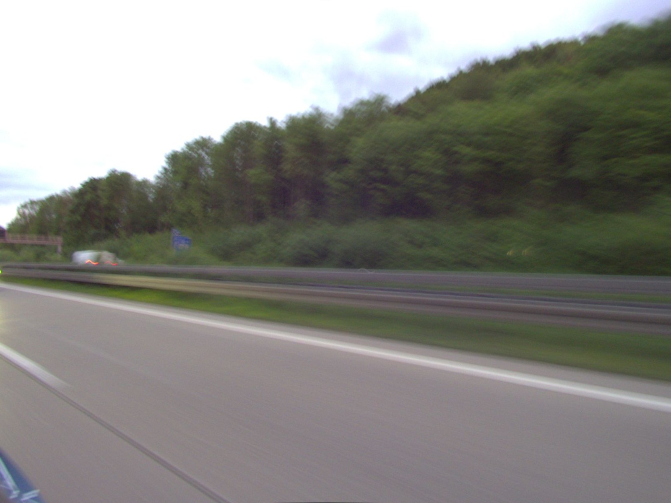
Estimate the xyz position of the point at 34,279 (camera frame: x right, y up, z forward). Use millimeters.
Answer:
(-18027, -1610, 24739)

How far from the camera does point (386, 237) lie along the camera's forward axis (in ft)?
136

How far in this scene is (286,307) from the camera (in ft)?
34.4

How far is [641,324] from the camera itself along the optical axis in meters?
5.51

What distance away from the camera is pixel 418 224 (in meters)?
40.3

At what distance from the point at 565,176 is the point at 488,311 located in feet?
118

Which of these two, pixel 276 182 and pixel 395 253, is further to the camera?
pixel 276 182

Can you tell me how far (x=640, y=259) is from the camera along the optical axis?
24949 millimetres

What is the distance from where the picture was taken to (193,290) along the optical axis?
1251 cm

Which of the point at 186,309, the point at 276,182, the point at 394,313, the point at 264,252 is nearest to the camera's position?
the point at 394,313

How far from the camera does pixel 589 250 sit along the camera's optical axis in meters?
27.6

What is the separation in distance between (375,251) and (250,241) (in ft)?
66.2

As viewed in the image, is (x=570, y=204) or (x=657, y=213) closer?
(x=657, y=213)

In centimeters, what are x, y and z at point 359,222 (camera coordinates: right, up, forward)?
(260, 309, 4636)

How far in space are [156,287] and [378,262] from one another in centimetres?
2684

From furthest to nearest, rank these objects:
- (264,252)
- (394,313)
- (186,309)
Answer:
(264,252), (186,309), (394,313)

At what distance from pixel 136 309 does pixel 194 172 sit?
69595 millimetres

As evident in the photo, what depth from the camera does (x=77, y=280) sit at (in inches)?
746

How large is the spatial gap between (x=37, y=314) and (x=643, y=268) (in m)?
30.7

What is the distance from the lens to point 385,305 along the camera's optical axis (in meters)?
8.07

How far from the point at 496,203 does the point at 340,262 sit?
15.2 metres

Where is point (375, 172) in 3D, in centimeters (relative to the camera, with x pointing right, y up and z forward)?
(442, 844, 4582)

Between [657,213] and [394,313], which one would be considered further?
[657,213]
